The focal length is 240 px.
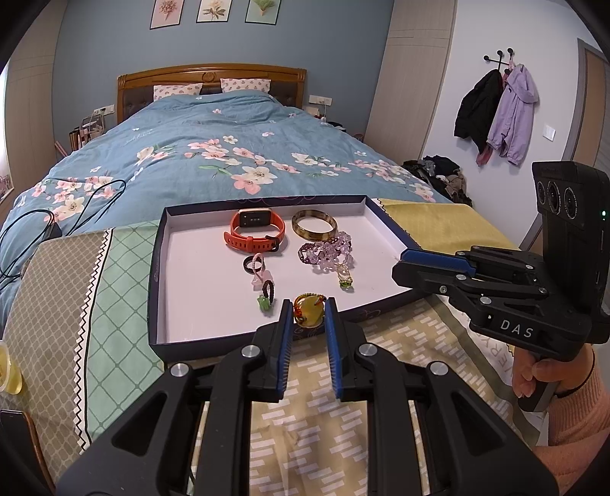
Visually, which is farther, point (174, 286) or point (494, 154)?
point (494, 154)

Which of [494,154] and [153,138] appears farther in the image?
[494,154]

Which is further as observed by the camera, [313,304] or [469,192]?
[469,192]

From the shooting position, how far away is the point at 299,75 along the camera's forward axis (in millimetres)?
1830

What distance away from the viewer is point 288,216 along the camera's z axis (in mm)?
327

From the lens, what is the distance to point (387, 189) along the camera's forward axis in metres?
0.725

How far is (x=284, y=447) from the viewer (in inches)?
4.55

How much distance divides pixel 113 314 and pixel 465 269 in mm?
305

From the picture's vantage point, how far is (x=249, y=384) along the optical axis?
0.068m

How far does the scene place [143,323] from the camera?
6.45 inches

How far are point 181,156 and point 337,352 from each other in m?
0.658

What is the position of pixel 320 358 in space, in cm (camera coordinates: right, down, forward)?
(1.0, 9.3, 17.8)

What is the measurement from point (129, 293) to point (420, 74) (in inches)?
98.46

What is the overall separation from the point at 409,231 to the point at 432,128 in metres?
1.889

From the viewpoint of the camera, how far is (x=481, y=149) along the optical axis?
1199 mm

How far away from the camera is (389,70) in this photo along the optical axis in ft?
6.267

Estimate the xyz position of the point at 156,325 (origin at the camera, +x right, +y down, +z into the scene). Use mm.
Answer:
(-117, 62, 148)

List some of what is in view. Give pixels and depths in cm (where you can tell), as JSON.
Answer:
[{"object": "blue floral quilt", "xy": [214, 152], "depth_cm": 62.6}, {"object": "black ring", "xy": [253, 263]}, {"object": "shallow dark-blue tray", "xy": [158, 275], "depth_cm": 18.5}, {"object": "tortoiseshell bangle", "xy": [314, 225]}, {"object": "orange smartwatch", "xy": [254, 231]}, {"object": "green charm", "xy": [263, 303], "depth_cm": 20.1}]
